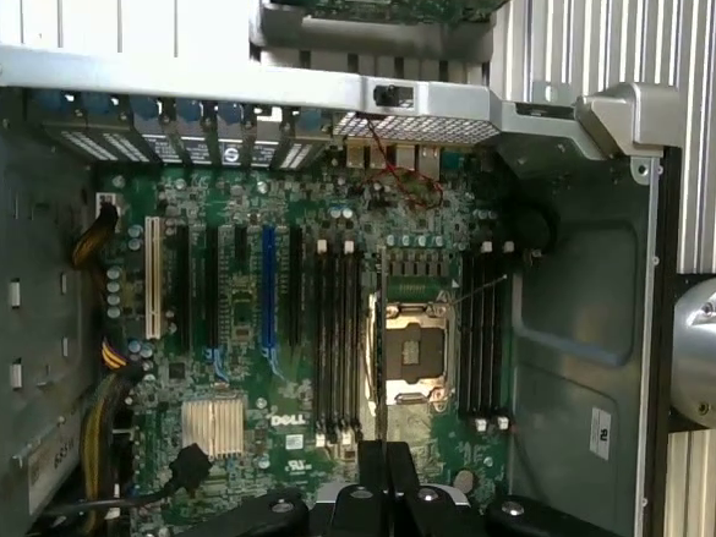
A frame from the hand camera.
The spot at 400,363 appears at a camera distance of 39.3 centimeters.
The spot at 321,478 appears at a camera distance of 38.3 centimeters.
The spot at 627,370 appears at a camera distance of 29.4 centimeters.
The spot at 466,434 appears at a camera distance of 41.3 centimeters.
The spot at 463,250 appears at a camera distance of 39.9 centimeters.
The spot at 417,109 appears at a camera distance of 23.3 centimeters.
